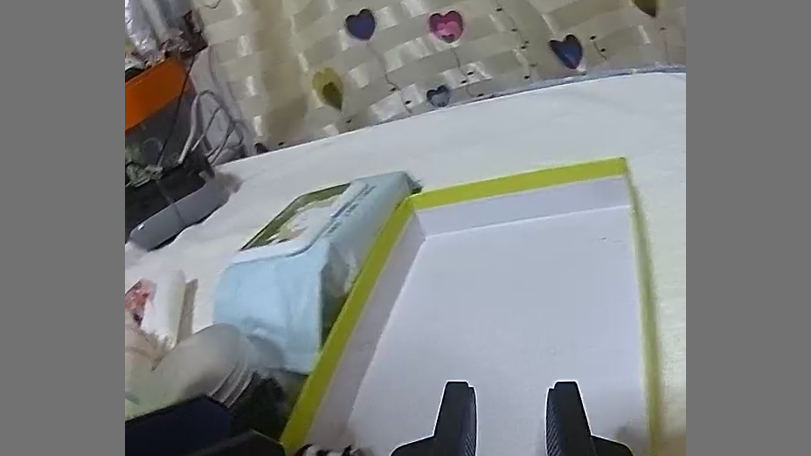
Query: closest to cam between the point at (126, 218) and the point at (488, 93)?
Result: Should be the point at (126, 218).
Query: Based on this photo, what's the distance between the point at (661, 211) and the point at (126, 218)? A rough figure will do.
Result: 606 mm or so.
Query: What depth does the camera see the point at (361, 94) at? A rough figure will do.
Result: Maybe 800 mm.
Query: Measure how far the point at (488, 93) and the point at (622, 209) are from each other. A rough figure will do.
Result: Around 511 mm, point to point.
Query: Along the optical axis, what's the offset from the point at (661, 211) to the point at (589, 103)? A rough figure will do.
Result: by 181 mm
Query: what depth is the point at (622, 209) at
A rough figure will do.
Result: Depth: 317 mm.
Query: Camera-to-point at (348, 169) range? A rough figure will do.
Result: Roughly 566 mm from the viewpoint.
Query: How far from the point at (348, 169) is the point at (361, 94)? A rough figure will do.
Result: It's about 273 mm.
